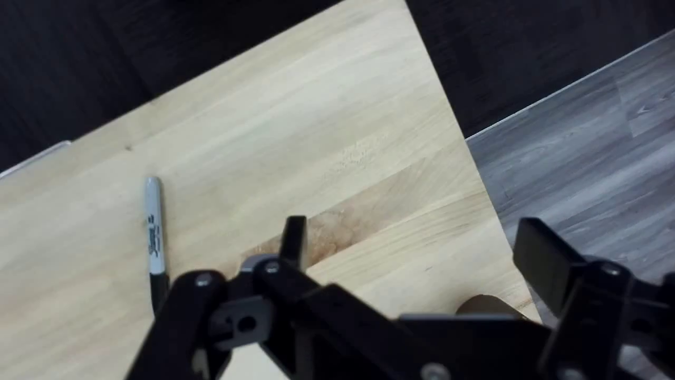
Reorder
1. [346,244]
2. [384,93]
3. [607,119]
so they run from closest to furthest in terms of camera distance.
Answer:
1. [384,93]
2. [346,244]
3. [607,119]

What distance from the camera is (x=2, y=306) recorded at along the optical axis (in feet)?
1.113

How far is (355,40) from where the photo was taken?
32.6cm

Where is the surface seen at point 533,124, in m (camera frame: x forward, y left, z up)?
(1.261, -0.632, 0.216)

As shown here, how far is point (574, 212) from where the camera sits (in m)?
1.346

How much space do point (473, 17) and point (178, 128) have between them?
110.0cm

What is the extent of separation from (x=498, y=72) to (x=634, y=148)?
56.6 cm

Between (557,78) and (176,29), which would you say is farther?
(557,78)

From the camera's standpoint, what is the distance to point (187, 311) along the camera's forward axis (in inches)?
3.72

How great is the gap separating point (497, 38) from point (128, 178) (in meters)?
1.174

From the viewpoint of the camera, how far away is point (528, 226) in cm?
15.0

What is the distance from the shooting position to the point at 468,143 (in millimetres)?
1251

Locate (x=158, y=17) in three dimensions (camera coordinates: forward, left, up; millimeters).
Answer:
(1096, 514, 491)

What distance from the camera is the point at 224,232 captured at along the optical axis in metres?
0.346

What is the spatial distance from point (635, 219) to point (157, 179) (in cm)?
160.6

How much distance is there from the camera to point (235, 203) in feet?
1.123

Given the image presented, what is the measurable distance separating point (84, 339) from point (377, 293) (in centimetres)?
27.3

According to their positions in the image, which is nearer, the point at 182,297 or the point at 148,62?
the point at 182,297

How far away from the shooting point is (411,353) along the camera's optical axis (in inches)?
2.89

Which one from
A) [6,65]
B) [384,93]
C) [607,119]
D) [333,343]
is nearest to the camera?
[333,343]

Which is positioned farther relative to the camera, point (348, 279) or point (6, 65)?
point (6, 65)

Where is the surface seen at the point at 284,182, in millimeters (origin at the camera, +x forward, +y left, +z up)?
(343, 49, 8)

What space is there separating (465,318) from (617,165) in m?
1.538
